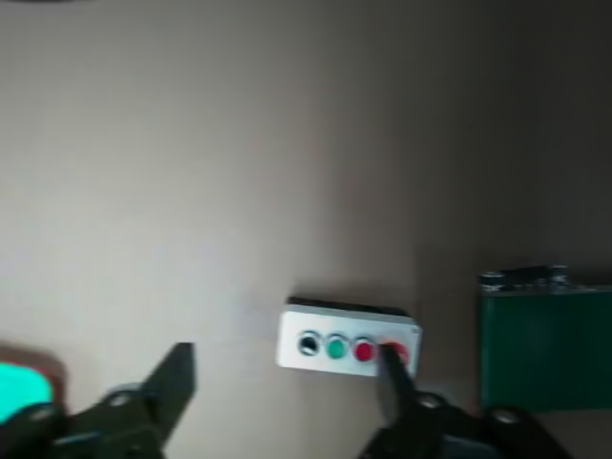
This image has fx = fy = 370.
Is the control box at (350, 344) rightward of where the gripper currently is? Yep
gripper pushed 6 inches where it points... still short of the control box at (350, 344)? Yep
